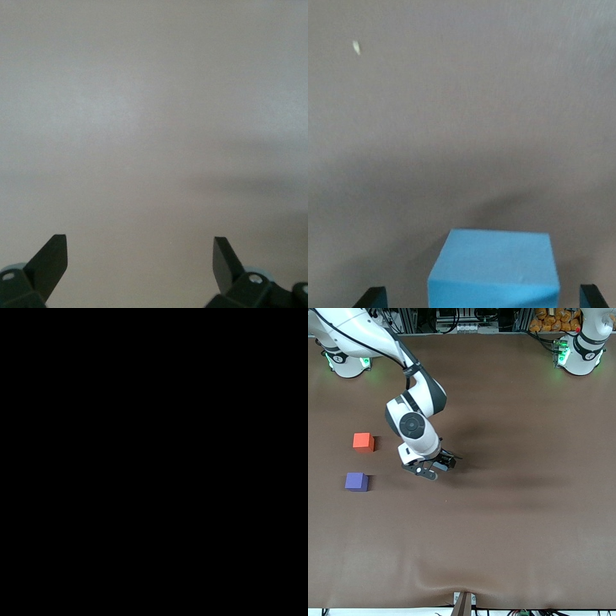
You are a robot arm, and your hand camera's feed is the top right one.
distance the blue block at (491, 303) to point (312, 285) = 158 mm
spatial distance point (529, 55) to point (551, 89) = 23 mm
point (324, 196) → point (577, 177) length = 163 mm
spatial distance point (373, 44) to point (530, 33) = 90 mm
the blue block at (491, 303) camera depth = 132 mm
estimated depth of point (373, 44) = 200 mm
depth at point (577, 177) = 190 mm
